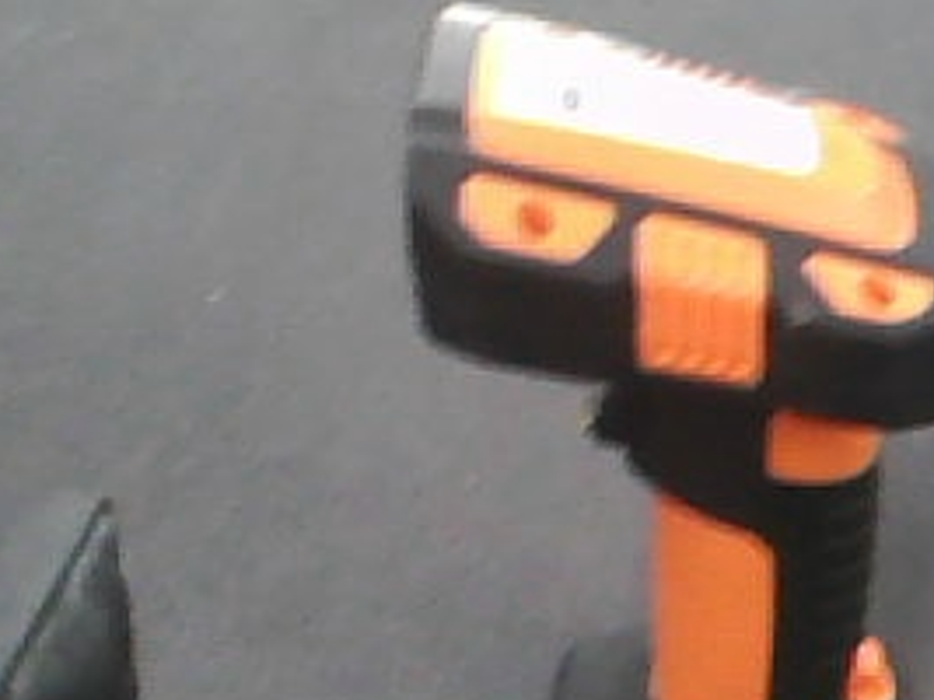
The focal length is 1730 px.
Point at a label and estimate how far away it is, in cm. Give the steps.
Location: (568, 82)
Edges: (492, 65), (818, 129)
Apparent span = √((818 - 492)² + (129 - 65)²) = 332 px
Real span ≈ 5.8 cm
Depth = focal length × real span / apparent span = 1730 × 5.8 / 332 = 30.2 cm
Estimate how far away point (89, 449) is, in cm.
47.5
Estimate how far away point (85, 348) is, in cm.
51.1
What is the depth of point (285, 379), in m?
0.497
